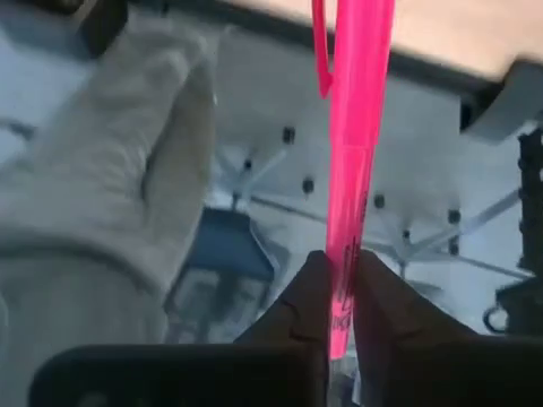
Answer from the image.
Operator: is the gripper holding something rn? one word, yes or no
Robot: Yes
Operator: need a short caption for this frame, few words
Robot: Gripper holding a pink marker above an office floor
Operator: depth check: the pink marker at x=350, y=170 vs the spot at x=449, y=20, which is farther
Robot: That would be the spot at x=449, y=20.
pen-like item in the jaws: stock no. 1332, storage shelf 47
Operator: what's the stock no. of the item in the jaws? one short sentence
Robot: The stock number of the item in the jaws is 1332.
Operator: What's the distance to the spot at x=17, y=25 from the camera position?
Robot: The spot at x=17, y=25 sits about 184 mm away.
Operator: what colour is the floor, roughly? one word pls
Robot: Grey
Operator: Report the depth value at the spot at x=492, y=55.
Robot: That's 182 mm.
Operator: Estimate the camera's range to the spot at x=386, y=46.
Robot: I'd estimate 73 mm.
